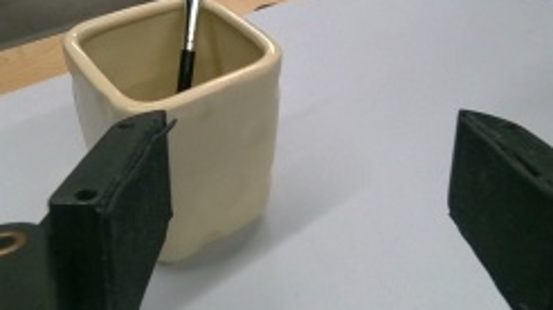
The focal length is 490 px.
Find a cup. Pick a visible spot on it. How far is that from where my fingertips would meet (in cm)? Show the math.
Where the fingertips would meet: pixel (305, 144), depth ≈ 11.2 cm
Cup: pixel (122, 46), depth ≈ 24.3 cm
Forward = object depth − fingertip depth = 24.3 − 11.2 = 13.1 cm
Right of the fingertips ≈ -7.9 cm
Down from the fingertips ≈ -4.1 cm
Distance = √(forward² + right² + down²) = √(13.1² + (-7.9)² + (-4.1)²) = 15.8 cm
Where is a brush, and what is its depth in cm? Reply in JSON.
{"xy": [185, 66], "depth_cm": 24.1}
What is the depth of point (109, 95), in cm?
18.7
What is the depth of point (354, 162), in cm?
31.6
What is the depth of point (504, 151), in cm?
8.4
